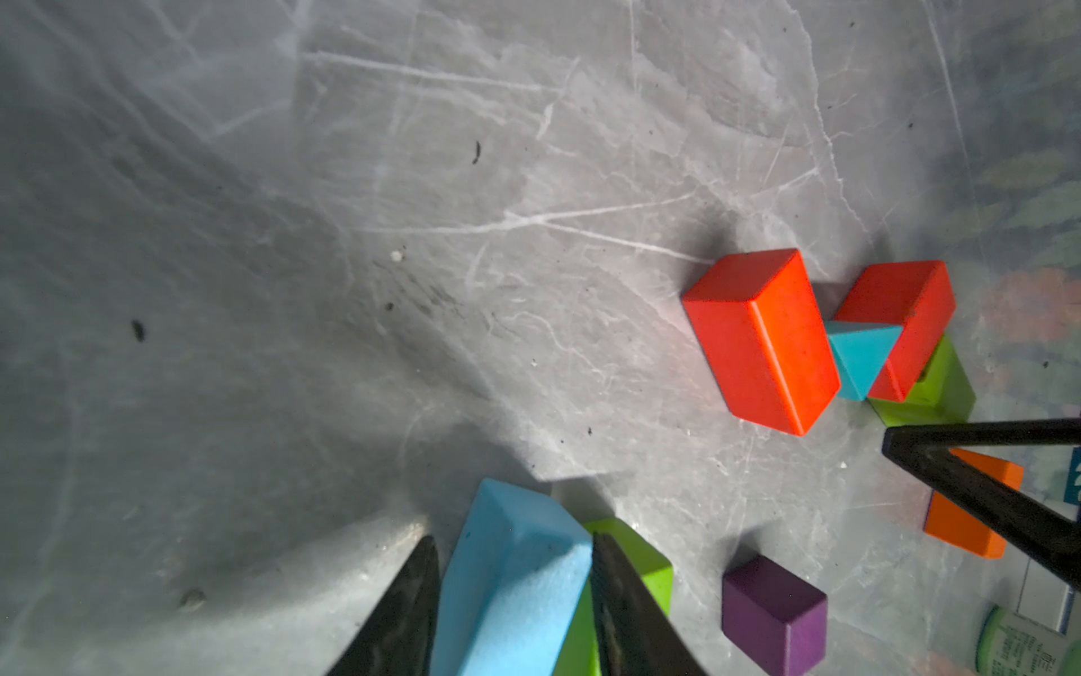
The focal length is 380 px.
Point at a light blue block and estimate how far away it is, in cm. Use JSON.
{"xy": [861, 343], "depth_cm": 15.1}
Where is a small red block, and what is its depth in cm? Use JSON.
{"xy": [752, 308], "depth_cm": 12.4}
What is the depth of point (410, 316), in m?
0.106
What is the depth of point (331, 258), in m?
0.097
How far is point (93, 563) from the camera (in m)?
0.083
